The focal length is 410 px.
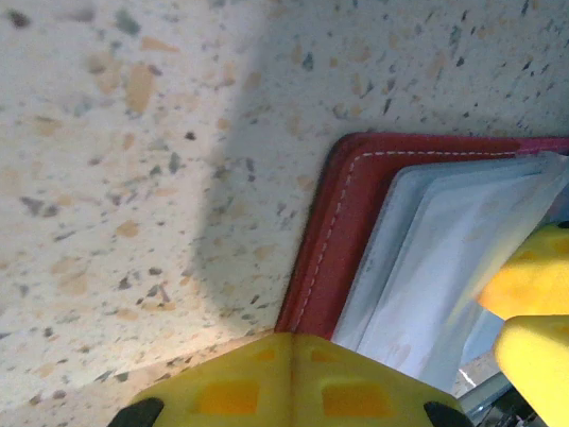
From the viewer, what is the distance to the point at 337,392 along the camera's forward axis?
7.1cm

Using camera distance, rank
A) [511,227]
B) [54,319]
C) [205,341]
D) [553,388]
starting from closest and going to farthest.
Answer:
[54,319] → [205,341] → [553,388] → [511,227]

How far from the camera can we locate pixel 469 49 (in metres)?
0.079

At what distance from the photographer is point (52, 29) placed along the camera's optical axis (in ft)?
0.134

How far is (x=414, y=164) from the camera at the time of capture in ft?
0.279

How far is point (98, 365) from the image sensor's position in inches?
2.70

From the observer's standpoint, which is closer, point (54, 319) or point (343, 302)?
point (54, 319)

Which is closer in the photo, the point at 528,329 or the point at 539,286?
the point at 528,329

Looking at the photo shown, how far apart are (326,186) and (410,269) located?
1.56 inches

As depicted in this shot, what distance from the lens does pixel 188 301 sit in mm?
72

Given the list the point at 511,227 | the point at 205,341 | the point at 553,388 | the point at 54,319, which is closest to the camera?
the point at 54,319

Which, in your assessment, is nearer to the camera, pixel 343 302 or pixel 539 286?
pixel 343 302

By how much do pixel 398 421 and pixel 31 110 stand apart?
0.061m

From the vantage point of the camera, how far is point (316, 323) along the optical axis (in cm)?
9.4

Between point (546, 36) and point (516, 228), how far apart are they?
60mm

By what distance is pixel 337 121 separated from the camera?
0.069 m

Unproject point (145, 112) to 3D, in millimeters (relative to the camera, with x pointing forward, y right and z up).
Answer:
(50, -17, 12)

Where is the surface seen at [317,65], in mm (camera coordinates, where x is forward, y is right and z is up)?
(61, 5, 22)

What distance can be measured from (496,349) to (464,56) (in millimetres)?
82

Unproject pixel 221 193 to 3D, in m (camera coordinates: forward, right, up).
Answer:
(0.064, -0.010, 0.003)

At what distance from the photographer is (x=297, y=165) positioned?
2.75 inches
